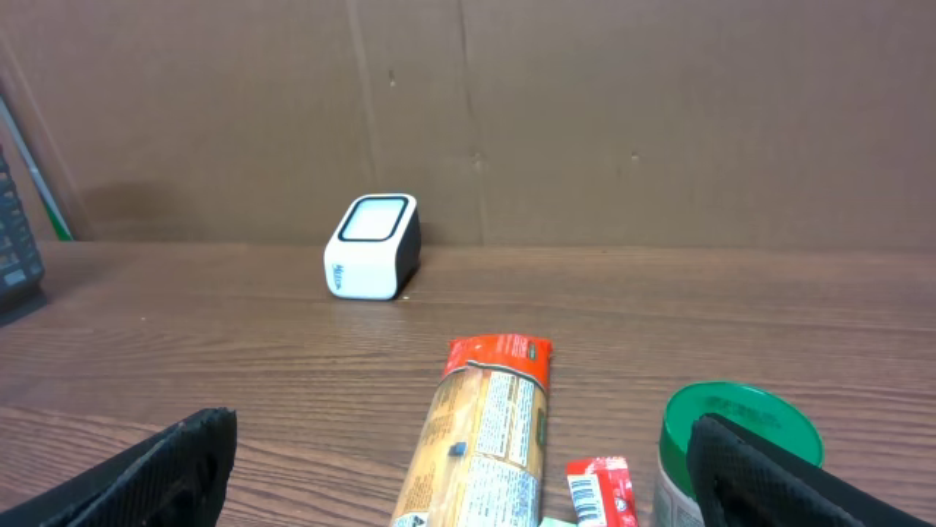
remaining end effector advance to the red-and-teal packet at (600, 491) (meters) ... 0.103
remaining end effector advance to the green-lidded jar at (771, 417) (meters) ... 0.101
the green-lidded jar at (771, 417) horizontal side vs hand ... right
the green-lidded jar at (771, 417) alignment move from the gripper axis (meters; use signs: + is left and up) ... -0.145, -0.088
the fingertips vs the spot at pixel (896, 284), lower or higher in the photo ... lower
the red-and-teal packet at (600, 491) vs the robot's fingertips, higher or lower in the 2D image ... lower
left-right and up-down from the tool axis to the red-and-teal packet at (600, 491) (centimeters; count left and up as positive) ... -7.1, -14.0
